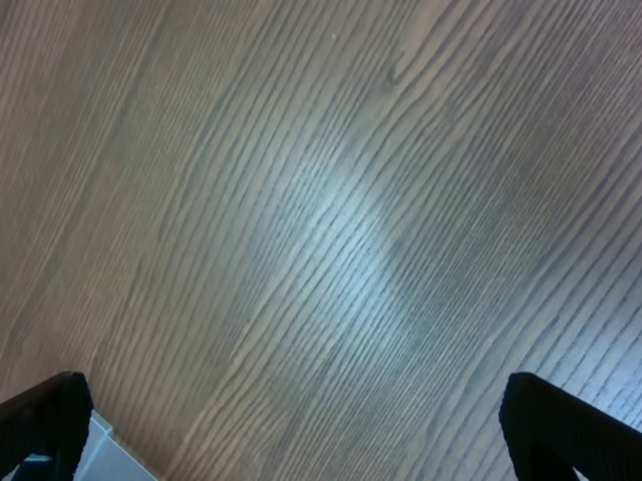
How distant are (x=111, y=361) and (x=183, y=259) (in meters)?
0.130

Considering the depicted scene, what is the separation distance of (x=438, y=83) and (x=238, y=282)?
8.77 inches

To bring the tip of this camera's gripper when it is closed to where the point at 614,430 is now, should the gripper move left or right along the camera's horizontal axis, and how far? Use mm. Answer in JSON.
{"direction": "right", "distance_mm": 51}

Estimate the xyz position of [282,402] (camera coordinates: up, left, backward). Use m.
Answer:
(-0.138, 0.033, -0.368)

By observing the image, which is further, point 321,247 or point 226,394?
point 226,394

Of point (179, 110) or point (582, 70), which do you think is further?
point (179, 110)

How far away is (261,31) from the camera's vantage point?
1.151 ft

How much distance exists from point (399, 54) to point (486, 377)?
0.250 metres

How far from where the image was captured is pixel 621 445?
6.4cm

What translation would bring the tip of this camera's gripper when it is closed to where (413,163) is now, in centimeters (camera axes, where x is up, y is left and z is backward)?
(9.2, -7.6, -23.8)

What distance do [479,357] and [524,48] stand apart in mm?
223

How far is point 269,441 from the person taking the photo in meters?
0.373

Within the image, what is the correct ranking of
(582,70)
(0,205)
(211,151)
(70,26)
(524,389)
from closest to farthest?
1. (524,389)
2. (582,70)
3. (211,151)
4. (70,26)
5. (0,205)

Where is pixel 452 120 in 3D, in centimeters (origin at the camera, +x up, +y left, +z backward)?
(8.8, -9.6, -32.5)

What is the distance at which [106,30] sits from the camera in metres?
0.382

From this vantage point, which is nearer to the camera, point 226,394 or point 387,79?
point 387,79

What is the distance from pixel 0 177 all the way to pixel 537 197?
49.5 centimetres

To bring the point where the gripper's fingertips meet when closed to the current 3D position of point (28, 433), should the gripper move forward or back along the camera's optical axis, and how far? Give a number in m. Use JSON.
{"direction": "back", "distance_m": 0.022}

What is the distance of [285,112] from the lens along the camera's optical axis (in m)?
0.351

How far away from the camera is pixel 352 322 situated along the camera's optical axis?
0.351 metres

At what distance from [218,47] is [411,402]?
33.0 cm

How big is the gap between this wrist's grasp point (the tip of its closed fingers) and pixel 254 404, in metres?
0.304

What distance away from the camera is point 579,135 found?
0.308m

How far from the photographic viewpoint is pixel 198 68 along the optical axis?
36.5cm

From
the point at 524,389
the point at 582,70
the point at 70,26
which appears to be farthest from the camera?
the point at 70,26

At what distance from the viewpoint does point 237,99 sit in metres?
0.359

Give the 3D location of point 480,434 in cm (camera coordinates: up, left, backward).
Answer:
(-14.6, -11.9, -33.5)
